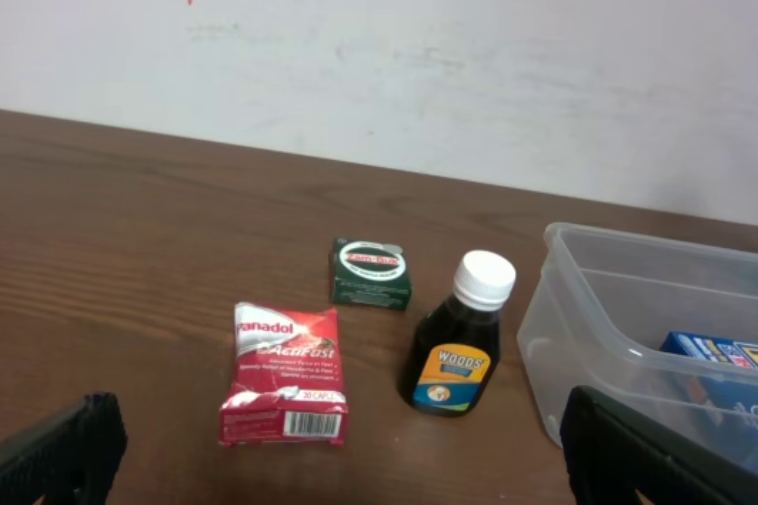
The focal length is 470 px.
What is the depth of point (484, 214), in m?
0.543
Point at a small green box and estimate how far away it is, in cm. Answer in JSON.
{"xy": [371, 278], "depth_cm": 36.8}
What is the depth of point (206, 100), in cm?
57.9
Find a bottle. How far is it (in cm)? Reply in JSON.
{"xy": [453, 357], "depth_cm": 26.6}
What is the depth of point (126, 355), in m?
0.303
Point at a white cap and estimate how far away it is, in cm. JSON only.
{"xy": [486, 276], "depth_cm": 23.9}
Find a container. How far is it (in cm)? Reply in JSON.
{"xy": [631, 286], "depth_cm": 34.6}
